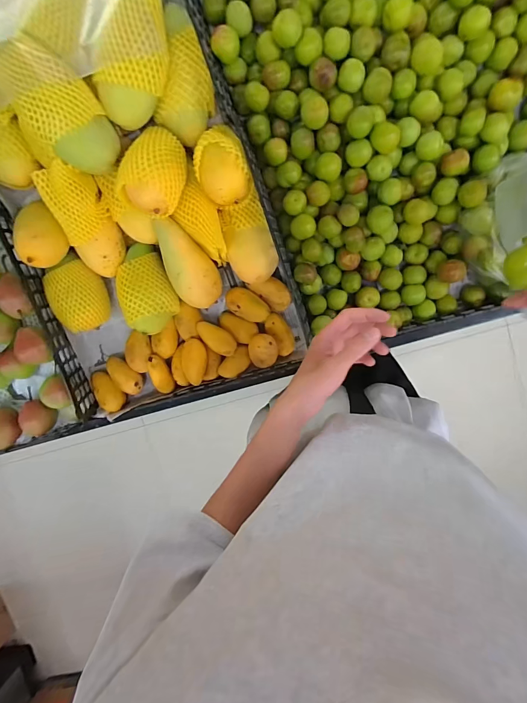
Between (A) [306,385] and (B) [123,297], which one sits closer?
(A) [306,385]

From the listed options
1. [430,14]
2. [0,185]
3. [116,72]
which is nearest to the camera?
[116,72]

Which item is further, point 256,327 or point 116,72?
point 256,327

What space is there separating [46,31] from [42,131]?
0.111m

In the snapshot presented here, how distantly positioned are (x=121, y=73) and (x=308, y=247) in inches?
13.23

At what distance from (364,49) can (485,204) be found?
27.8cm

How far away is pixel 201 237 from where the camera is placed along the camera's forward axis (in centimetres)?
51.2

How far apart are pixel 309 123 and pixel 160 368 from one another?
453mm

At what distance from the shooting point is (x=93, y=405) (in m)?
0.654

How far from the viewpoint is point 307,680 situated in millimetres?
186

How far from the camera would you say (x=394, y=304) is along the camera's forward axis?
586 mm

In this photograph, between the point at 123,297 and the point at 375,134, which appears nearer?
the point at 375,134

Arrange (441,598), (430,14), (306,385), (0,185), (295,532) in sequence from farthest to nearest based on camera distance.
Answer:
(0,185), (430,14), (306,385), (295,532), (441,598)

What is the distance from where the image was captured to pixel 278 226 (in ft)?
1.848

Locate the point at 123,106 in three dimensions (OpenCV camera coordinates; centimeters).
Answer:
(-19.1, -33.6, 46.4)

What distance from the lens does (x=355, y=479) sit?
1.203 ft

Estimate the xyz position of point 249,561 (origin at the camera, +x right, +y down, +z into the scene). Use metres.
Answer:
(-0.013, 0.185, 0.299)

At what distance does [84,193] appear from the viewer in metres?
0.512

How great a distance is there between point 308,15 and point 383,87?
14.3 cm

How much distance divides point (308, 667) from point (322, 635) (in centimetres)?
1.9

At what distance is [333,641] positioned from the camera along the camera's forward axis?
20.2 centimetres

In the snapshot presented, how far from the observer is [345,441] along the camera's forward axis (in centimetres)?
40.9

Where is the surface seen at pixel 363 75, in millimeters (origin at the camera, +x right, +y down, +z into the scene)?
(142, -392, 480)
